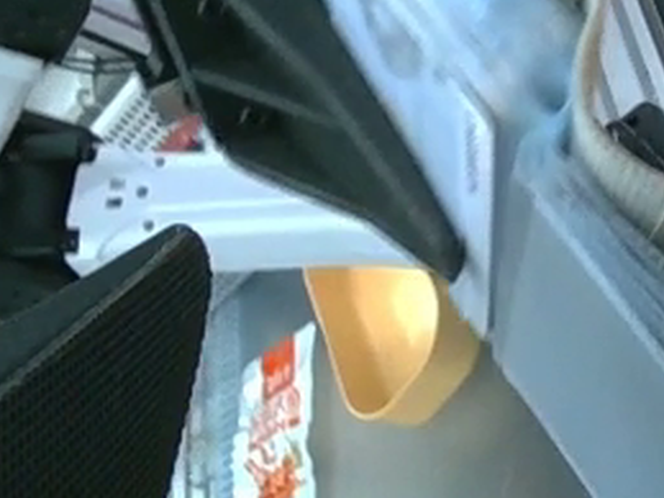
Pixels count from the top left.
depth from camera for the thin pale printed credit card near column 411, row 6 17.5 cm
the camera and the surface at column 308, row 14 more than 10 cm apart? yes
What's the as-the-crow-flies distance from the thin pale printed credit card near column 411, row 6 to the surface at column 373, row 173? 4.6 cm
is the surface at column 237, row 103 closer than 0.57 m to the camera yes
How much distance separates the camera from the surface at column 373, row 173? 21.4 cm
